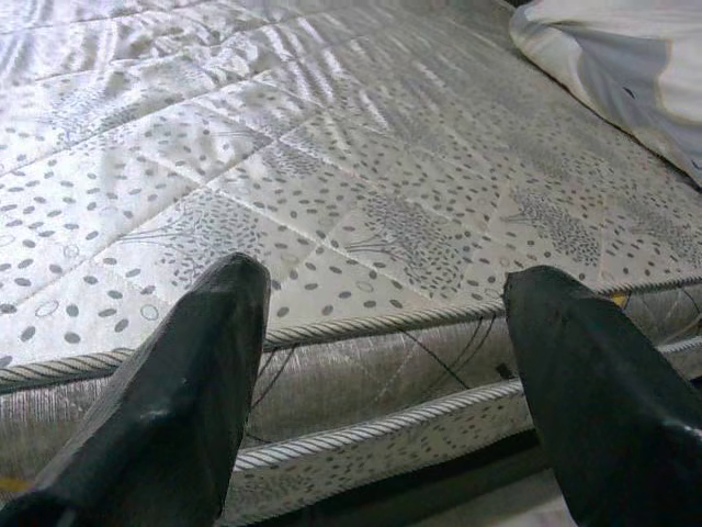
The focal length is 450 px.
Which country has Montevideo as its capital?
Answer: Uruguay
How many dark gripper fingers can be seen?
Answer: There are two dark gripper fingers.
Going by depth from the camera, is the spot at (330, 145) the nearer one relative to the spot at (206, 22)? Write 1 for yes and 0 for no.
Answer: 1
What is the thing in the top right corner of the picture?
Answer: Crumpled white and grey fabric
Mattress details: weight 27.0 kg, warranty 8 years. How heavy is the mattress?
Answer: 27.0 kg
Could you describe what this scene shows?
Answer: A bare, quilted mattress with a silvery pattern of trees and small ovals fills most of the view. Some crumpled white and grey fabric lies at the upper right, and two dark gripper fingers reach in from the bottom.
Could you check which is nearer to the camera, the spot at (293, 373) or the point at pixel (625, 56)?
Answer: Looking at the spot at (293, 373) and the point at pixel (625, 56), the camera sits closer to the spot at (293, 373).
